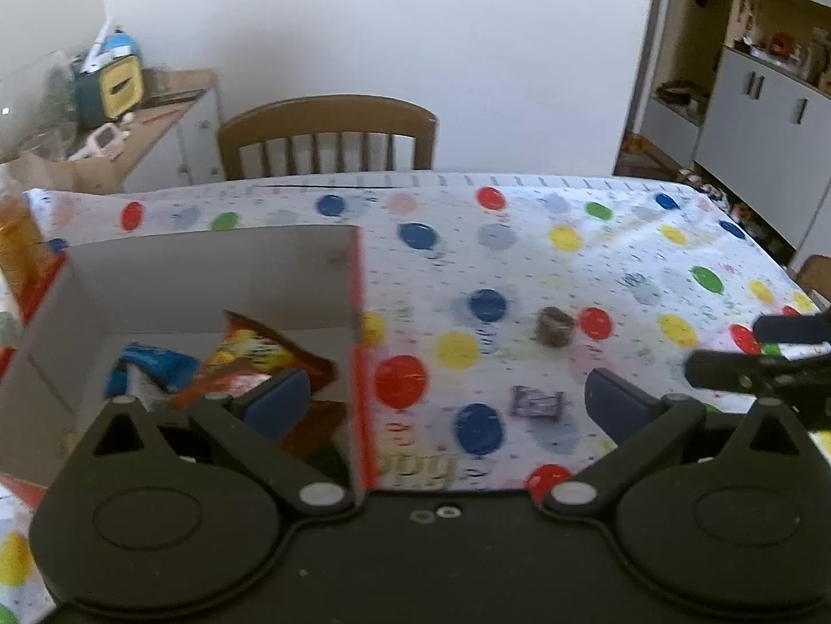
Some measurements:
Do you know how wide the brown round snack is? Reply in plain English.
3.4 centimetres wide.
So how far away from us is the purple wrapped candy in this picture? Reply in plain English.
The depth is 31.4 centimetres.
From where this photo was taken, how far away is the brown round snack? Reply in plain English.
It's 35.3 centimetres away.
